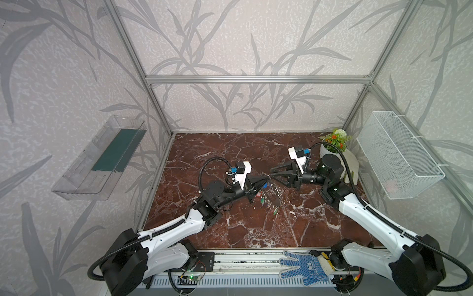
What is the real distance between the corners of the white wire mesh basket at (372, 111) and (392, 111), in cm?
9.7
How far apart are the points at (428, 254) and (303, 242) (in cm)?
46.4
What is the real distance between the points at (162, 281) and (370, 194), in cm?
108.3
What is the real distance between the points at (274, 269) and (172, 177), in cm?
68.6
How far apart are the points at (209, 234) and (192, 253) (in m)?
0.185
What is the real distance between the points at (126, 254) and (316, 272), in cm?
67.1
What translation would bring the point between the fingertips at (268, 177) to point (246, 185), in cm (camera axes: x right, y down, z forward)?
-7.7, 2.1, -5.2
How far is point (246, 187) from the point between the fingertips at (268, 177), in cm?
9.7
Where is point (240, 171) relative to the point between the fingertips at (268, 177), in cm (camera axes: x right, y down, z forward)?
-9.6, -3.2, -7.8
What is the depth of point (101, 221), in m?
0.715
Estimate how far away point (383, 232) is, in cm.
45.2
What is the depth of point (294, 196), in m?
0.948
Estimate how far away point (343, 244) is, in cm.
66.3
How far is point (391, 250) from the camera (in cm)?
44.4
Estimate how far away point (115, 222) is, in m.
0.777
